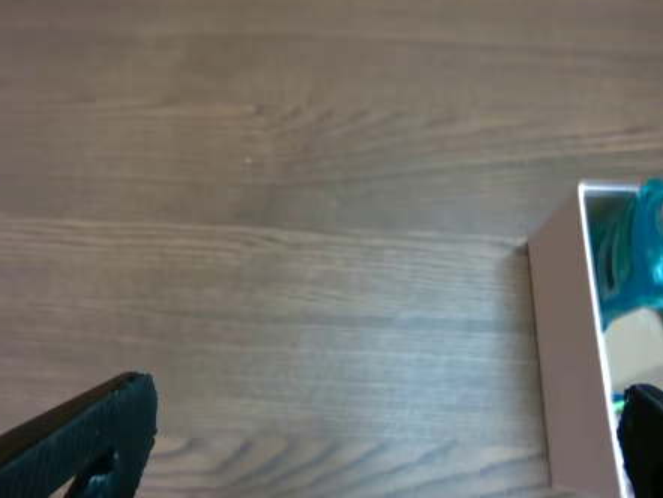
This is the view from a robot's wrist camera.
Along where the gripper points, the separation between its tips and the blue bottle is 171 millimeters.
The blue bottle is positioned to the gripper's right.
